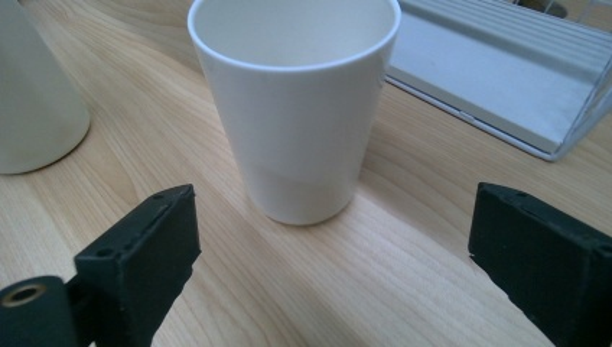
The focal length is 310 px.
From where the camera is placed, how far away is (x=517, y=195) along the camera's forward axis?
0.257 ft

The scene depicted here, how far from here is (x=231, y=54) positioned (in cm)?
13.7

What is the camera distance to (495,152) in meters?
0.202

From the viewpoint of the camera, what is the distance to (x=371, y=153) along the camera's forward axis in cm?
20.3

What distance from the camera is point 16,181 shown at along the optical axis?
19.2 cm

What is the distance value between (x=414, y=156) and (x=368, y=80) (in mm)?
113

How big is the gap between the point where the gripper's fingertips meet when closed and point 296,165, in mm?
22

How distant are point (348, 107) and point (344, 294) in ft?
0.304

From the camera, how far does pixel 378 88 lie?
11.2 centimetres

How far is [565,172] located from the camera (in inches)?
7.58

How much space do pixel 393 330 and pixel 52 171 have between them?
0.720 feet

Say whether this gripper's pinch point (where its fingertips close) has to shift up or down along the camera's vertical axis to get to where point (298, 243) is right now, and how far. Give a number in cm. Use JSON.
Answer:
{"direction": "down", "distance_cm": 3.1}

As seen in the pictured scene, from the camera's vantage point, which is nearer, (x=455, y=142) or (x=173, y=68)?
(x=455, y=142)

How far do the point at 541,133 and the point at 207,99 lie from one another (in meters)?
0.226

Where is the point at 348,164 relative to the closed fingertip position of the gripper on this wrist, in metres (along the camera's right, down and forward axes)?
(0.010, -0.011, 0.026)

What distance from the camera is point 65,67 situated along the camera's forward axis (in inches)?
10.32

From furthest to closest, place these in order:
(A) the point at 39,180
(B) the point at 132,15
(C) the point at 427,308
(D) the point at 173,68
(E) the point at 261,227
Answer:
(B) the point at 132,15 → (D) the point at 173,68 → (A) the point at 39,180 → (E) the point at 261,227 → (C) the point at 427,308

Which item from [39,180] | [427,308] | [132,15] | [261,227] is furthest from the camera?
[132,15]

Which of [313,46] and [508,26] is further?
[508,26]

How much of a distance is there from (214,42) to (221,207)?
9.2 centimetres

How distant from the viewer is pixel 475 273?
0.157 metres

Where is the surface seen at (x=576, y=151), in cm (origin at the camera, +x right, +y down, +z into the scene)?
(17.7, -1.4, 20.3)

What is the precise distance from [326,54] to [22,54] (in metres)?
0.158

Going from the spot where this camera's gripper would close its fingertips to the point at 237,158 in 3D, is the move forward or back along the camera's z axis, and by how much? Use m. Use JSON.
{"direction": "forward", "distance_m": 0.031}

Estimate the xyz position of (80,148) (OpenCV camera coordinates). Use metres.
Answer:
(-0.150, -0.017, 0.208)

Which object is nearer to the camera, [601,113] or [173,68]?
[601,113]

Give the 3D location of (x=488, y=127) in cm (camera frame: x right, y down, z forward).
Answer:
(12.3, -3.0, 20.9)
